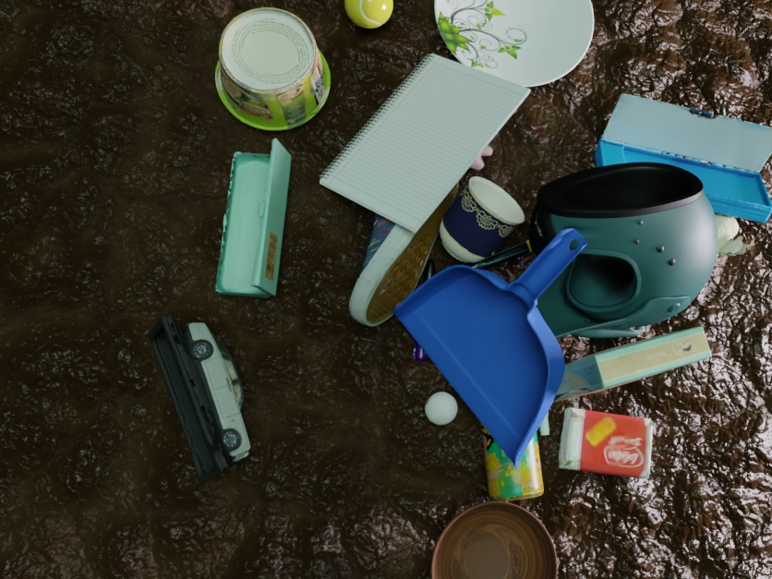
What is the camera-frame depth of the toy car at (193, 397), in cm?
98.9
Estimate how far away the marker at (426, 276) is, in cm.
108.8
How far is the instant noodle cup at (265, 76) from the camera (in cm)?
108.6
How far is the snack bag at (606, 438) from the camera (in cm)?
108.0
